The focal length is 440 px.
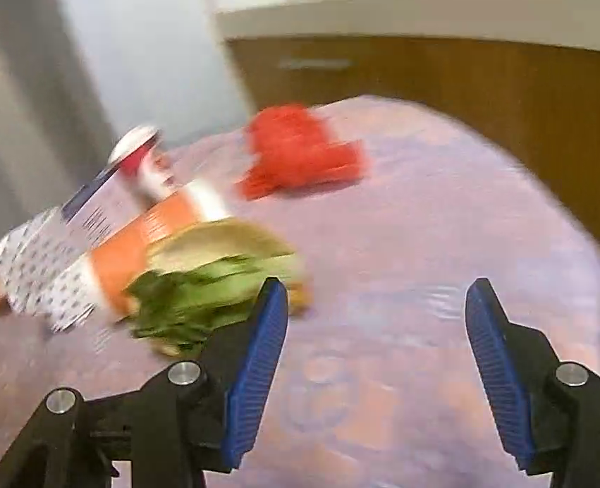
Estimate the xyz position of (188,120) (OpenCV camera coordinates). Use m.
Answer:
(-0.198, -0.205, 0.715)

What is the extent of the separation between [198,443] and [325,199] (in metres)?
0.278

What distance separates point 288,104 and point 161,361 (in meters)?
0.532

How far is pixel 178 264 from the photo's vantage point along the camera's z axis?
0.888ft

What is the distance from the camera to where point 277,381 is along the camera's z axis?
0.758 feet

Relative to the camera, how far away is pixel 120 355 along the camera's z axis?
0.930 ft

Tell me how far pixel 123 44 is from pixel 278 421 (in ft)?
1.989

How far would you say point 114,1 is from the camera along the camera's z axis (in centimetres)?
55.2

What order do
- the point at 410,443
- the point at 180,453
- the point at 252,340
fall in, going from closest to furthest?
1. the point at 180,453
2. the point at 252,340
3. the point at 410,443

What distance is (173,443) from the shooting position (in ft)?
0.219

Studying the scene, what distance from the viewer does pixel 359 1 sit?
0.442 metres

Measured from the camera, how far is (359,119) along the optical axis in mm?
412

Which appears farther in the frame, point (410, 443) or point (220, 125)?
point (220, 125)

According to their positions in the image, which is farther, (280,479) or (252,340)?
(280,479)

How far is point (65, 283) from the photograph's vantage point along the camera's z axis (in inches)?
12.54

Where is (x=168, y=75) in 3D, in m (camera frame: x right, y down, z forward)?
(-0.227, -0.268, 0.661)

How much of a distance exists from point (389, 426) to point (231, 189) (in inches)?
10.43

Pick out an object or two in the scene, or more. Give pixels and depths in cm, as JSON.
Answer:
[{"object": "white counter", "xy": [594, 17], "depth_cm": 26.3}, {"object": "cloth", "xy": [382, 434], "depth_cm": 18.9}]
